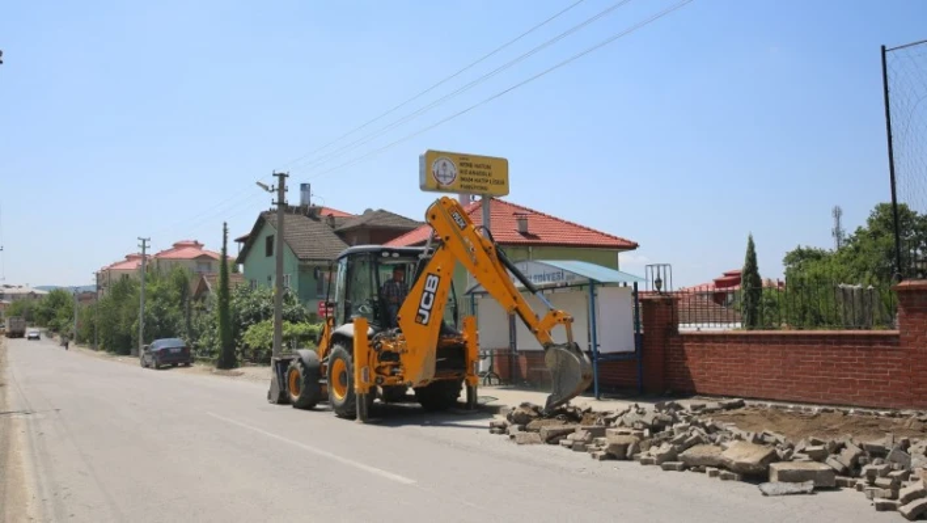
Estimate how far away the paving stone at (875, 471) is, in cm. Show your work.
Edge pixels: (861, 470), (891, 470)
True size ≈ 29.2 cm
Apparent size = 891 - 861 = 30 px
Focal length ≈ 750 px
Distance = focal length × true size / apparent size = 750 × 29.2 / 30 = 730.0 cm
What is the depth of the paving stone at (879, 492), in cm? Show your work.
Edge pixels: (864, 493), (896, 492)
True size ≈ 29.8 cm
Apparent size = √((896 - 864)² + (493 - 492)²) = 32 px
Distance = focal length × true size / apparent size = 750 × 29.8 / 32 = 698.4 cm
